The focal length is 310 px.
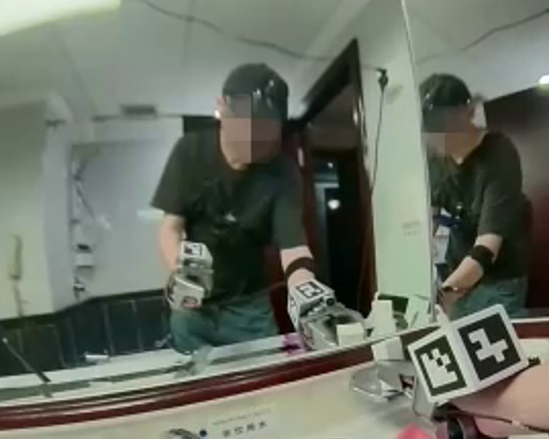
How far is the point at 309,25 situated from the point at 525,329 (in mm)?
1526

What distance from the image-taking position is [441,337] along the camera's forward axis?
23.5 centimetres

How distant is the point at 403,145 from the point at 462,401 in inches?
35.68

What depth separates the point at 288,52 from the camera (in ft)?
5.277

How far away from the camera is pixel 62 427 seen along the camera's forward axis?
0.305m

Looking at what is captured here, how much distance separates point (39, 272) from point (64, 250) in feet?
1.059

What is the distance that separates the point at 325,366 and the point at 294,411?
8.1 cm

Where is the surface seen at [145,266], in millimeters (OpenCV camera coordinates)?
(-1000, 336, 2335)

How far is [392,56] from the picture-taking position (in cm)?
102.1

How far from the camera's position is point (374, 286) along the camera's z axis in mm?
1170

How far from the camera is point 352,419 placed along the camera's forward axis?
0.410 m

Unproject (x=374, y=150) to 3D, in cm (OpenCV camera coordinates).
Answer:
(37.6, -27.7, 115.6)

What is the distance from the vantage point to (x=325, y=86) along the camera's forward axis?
1541 mm

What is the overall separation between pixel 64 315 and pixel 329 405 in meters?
1.880

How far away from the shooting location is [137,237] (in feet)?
7.625

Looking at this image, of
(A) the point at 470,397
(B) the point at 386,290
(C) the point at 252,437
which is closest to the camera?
(A) the point at 470,397

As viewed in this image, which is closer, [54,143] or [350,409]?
[350,409]

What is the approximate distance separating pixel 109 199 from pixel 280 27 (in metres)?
1.678

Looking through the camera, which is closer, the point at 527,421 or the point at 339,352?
the point at 527,421

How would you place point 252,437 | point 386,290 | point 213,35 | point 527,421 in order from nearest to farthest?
point 527,421 < point 252,437 < point 386,290 < point 213,35

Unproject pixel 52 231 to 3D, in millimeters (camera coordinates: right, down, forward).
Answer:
(-1327, 23, 1698)

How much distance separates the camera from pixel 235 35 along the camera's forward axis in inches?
58.33

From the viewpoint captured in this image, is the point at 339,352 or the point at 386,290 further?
the point at 386,290
